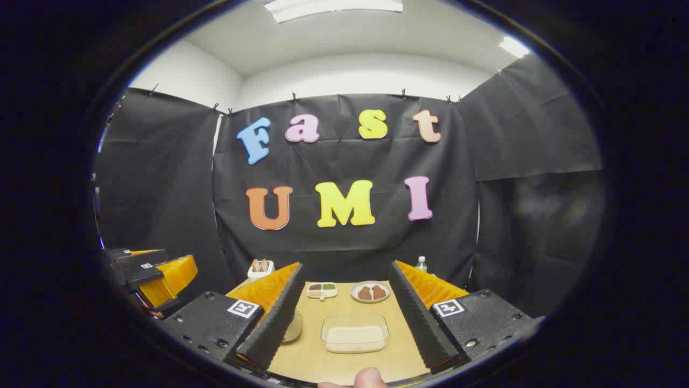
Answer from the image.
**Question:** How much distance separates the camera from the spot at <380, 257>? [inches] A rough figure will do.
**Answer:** about 40 in

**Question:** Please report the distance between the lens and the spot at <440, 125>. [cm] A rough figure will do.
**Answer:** about 108 cm

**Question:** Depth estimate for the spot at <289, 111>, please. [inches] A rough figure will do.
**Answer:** about 41 in

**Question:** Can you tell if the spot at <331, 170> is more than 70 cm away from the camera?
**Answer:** yes

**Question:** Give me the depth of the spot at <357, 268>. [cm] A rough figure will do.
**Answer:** about 102 cm

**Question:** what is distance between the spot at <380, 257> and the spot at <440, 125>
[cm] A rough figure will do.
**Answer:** about 118 cm

